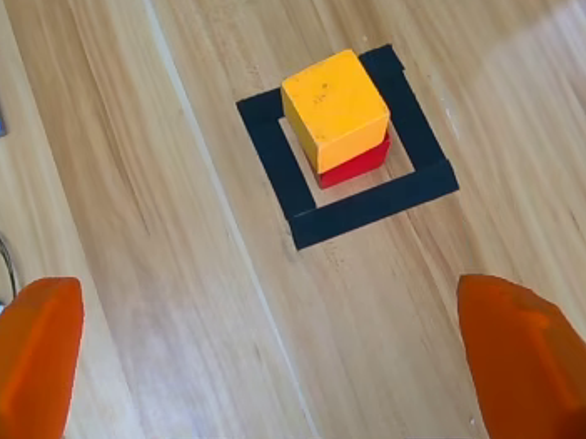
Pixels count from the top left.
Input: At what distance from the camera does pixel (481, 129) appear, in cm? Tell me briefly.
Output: Pixel (481, 129) sits 40.5 centimeters from the camera.
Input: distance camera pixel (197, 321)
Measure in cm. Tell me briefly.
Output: From the viewpoint of this photo, pixel (197, 321) is 37.4 centimeters away.
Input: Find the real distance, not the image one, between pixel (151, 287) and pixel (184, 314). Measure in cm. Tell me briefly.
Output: As the crow flies, pixel (151, 287) to pixel (184, 314) is 2.6 centimeters.
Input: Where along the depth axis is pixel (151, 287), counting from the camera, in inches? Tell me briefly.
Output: In camera coordinates, pixel (151, 287) has a depth of 15.0 inches.
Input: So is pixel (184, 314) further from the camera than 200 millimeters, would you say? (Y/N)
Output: Y
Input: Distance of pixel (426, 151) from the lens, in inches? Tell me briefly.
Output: Pixel (426, 151) sits 15.8 inches from the camera.
